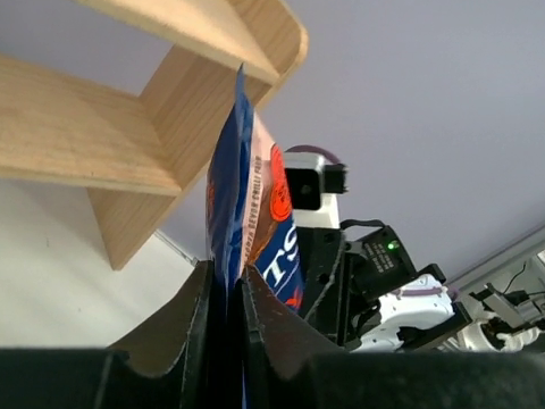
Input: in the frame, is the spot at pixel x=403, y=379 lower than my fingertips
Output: yes
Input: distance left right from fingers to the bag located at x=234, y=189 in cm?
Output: right 0.2 cm
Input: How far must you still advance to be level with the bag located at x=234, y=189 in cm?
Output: 0.8 cm
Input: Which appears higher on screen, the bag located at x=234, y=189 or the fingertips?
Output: the bag located at x=234, y=189
